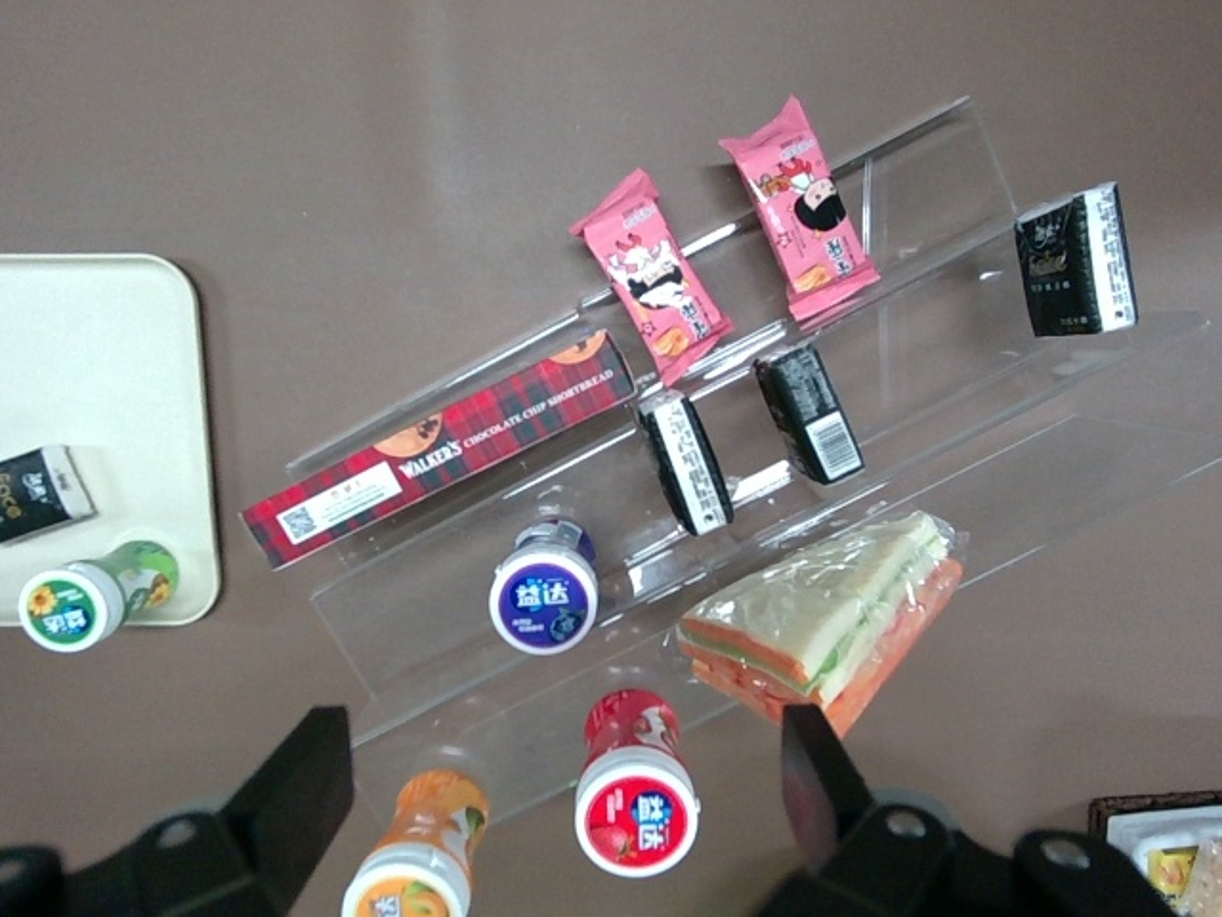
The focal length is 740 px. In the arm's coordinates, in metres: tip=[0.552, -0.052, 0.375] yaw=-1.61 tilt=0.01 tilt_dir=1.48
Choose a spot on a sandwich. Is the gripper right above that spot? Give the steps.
Sandwich: pixel (816, 629)
Spot straight below the gripper: (614, 469)
Offset right in the picture ≈ 0.088 m
Offset up in the picture ≈ -0.038 m
Picture right, in the arm's axes = (cos(yaw), sin(yaw)) = (cos(-1.61), sin(-1.61)) = (-0.039, -0.999)
Picture up, in the arm's axes = (-sin(yaw), cos(yaw)) = (0.999, -0.039)
Move = offset right * picture right + offset up * picture up = 0.088 * (-0.039, -0.999) + (-0.038) * (0.999, -0.039) = (-0.041, -0.086) m
Target = tip + move = (0.552, -0.052) + (-0.041, -0.086) = (0.511, -0.138) m
Length of the move = sqrt((-0.041)^2 + (-0.086)^2) = 0.095 m
Lined up (within 0.02 m)? 0.095 >= 0.02, so no
